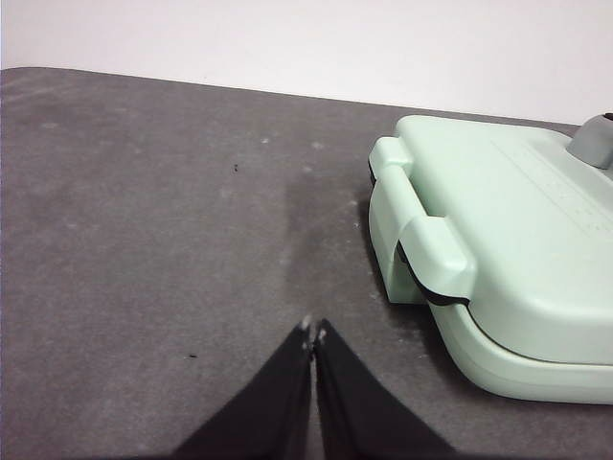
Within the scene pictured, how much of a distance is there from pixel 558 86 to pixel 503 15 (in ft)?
0.522

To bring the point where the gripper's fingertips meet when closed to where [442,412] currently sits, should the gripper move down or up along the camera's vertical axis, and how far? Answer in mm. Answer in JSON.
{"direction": "down", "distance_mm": 71}

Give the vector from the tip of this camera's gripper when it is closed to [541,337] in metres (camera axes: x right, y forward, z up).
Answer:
(0.101, 0.072, -0.018)

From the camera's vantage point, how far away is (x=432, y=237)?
24.2cm

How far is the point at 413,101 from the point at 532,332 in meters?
0.582

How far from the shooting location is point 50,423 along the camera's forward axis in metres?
0.209

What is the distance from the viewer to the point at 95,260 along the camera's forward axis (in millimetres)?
308

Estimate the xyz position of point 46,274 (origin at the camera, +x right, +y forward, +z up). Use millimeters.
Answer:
(-177, 290, -29)

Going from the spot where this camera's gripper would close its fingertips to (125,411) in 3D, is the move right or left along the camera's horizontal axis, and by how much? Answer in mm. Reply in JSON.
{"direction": "left", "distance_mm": 95}

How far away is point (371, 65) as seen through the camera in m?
0.677

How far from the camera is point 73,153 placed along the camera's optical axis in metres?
0.433

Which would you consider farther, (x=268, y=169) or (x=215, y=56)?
(x=215, y=56)

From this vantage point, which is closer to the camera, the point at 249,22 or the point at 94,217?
the point at 94,217

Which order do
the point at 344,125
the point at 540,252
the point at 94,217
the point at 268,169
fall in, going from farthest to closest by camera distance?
the point at 344,125 → the point at 268,169 → the point at 94,217 → the point at 540,252

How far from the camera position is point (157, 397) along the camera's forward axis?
22.8 centimetres

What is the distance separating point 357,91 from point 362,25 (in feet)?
0.315

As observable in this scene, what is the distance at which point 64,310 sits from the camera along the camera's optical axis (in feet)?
0.878

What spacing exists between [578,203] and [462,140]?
104mm

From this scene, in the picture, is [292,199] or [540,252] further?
[292,199]

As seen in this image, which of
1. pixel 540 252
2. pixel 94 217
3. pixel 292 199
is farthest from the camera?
pixel 292 199

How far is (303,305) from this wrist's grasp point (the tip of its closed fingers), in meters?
0.175

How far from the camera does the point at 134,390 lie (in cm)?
22.9

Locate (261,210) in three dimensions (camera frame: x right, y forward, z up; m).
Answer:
(-0.047, 0.391, 0.018)

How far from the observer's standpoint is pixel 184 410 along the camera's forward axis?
223 millimetres

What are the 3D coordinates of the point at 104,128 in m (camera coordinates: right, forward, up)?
(-0.234, 0.490, 0.114)

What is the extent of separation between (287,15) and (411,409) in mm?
570

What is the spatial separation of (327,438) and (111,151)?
42.1cm
